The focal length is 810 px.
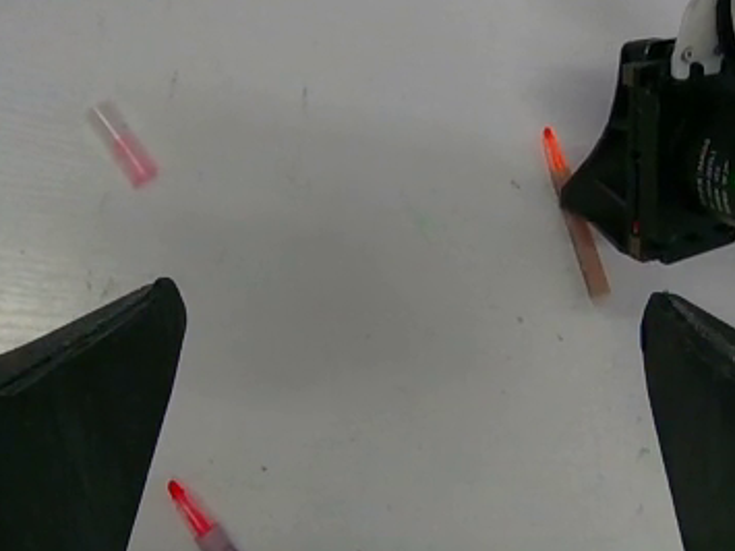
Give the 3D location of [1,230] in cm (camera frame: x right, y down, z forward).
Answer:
(-15.4, -1.9, 35.5)

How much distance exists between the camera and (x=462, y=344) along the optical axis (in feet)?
1.374

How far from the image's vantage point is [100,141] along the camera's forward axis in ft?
1.231

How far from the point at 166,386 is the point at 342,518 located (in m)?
0.251

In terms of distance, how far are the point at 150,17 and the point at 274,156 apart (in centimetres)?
8.9

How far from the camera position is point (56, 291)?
1.175ft

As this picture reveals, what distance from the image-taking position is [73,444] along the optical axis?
11.4cm

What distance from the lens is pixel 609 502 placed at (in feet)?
1.414

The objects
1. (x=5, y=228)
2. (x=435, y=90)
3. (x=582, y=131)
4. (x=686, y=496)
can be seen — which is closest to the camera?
(x=686, y=496)

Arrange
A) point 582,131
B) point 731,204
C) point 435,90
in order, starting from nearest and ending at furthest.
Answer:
1. point 731,204
2. point 435,90
3. point 582,131

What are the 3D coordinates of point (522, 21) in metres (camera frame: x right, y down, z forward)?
(0.093, -0.152, 0.471)

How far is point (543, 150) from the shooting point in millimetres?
459

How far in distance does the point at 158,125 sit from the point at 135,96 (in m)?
0.017

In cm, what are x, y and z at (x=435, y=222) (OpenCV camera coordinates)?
(3.7, -2.8, 42.6)

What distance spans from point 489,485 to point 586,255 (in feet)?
0.457

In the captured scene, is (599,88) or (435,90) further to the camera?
(599,88)

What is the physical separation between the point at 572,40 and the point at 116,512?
42.8 cm

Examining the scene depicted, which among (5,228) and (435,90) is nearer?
(5,228)

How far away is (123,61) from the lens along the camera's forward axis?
1.263 feet

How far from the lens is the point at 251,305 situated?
385mm

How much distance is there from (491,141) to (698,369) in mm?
344

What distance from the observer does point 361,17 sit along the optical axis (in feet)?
1.423
